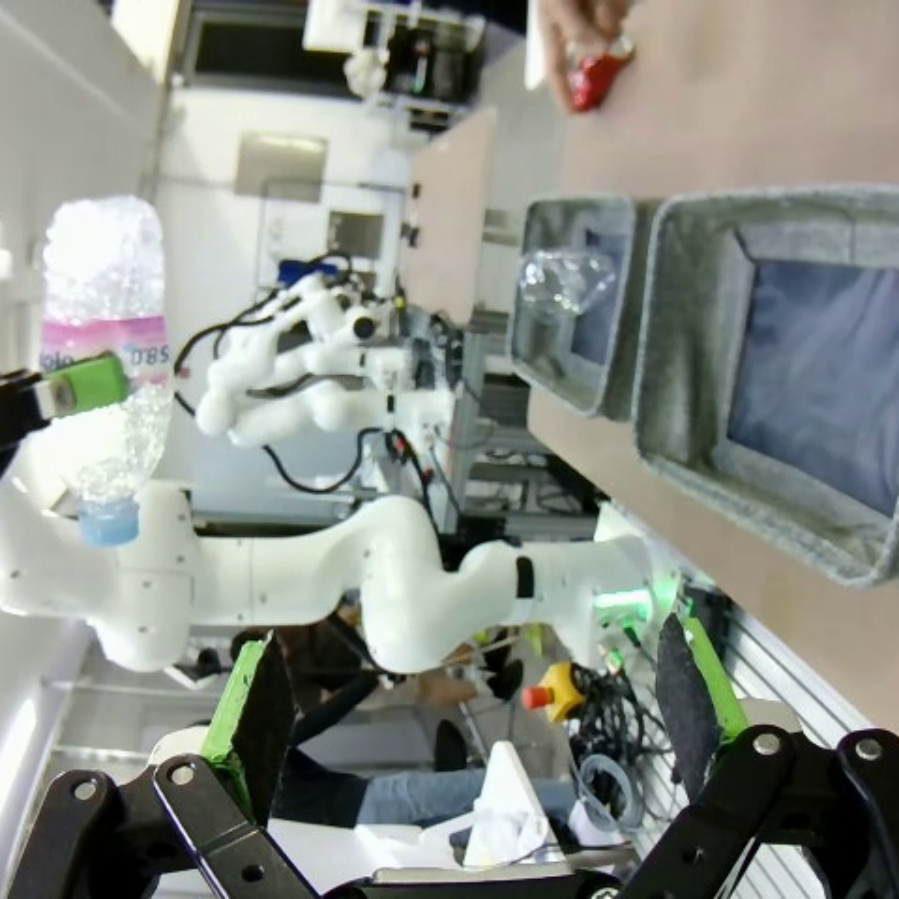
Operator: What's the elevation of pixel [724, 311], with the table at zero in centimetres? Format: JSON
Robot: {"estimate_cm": 1.8}
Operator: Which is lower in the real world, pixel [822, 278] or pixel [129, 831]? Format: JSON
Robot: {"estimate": "pixel [822, 278]"}
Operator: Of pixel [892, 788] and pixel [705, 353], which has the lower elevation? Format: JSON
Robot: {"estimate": "pixel [705, 353]"}
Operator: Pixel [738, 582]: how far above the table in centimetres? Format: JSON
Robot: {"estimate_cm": 0.0}
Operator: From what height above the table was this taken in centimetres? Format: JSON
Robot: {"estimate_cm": 37.6}
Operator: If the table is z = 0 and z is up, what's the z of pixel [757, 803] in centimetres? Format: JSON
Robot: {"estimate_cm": 31.1}
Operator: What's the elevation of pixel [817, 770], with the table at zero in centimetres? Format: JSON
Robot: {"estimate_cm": 29.3}
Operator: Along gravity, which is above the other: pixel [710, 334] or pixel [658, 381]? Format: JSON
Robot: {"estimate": "pixel [658, 381]"}
